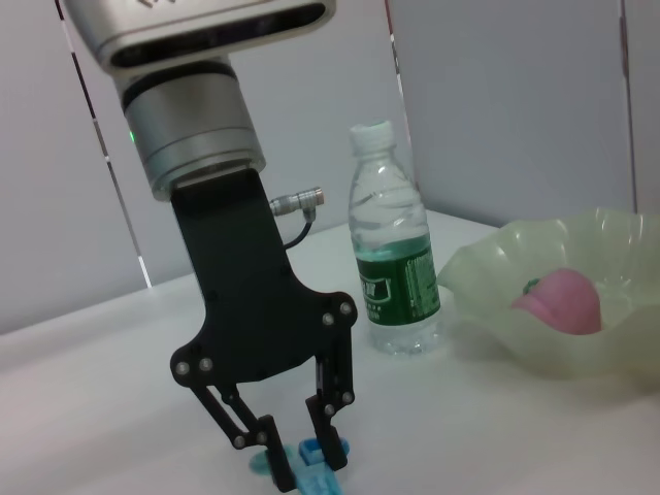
When you look at this photo, can you tell me which of the two, the spot at 333,251 or the spot at 171,107, is positioned farther away from the camera that took it?
The spot at 333,251.
When you look at this photo, can you tell me which of the two, the spot at 626,347 or the spot at 443,161, is positioned farther away from the camera that took it?
The spot at 443,161.
When you look at this photo, can you tell me which of the two, the spot at 418,121 or the spot at 539,105, is positioned farther away from the camera that took it?
The spot at 418,121.
